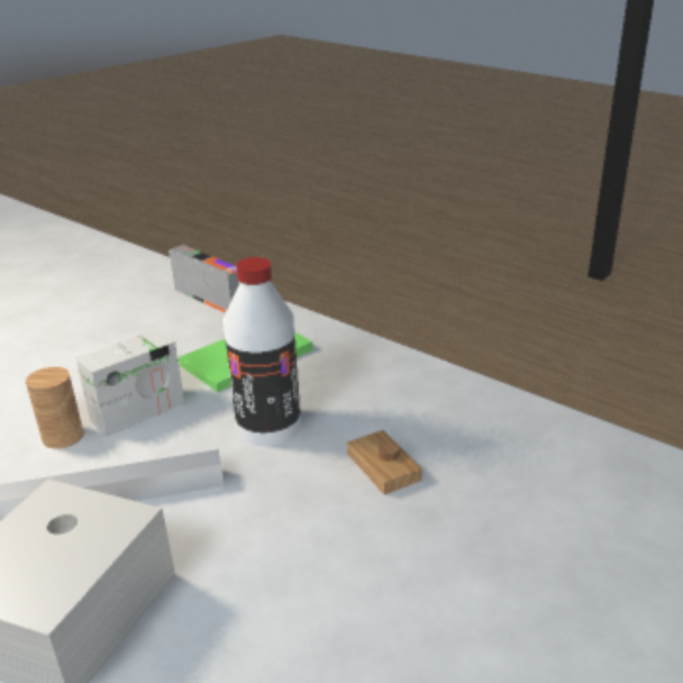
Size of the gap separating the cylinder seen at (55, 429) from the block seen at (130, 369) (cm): 1.1 cm
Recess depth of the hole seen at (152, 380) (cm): 0.5 cm
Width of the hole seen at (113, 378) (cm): 1.5 cm
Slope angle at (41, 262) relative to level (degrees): 0 degrees
